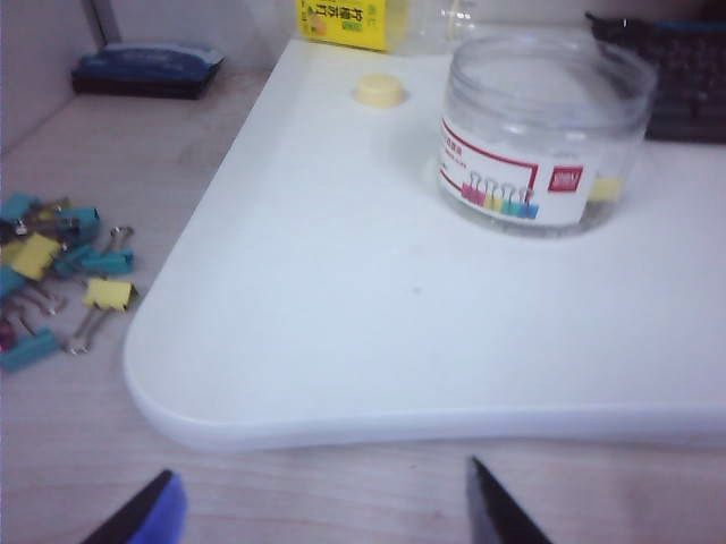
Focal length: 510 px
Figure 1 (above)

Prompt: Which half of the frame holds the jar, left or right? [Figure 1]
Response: right

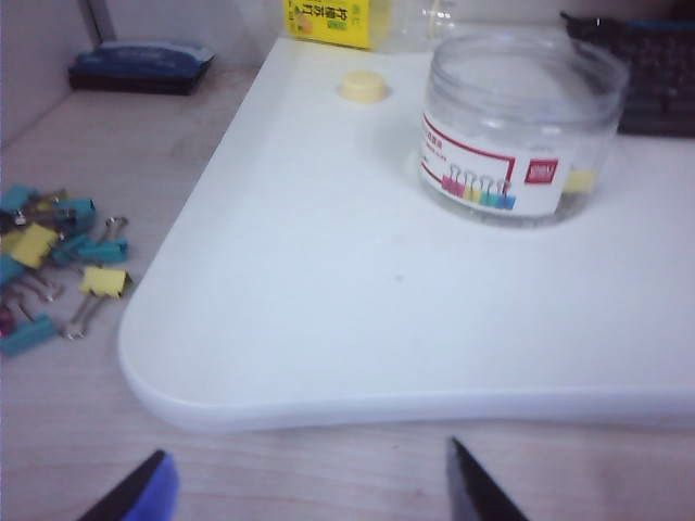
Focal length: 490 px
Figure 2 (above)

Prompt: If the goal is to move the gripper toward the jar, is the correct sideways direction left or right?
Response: right

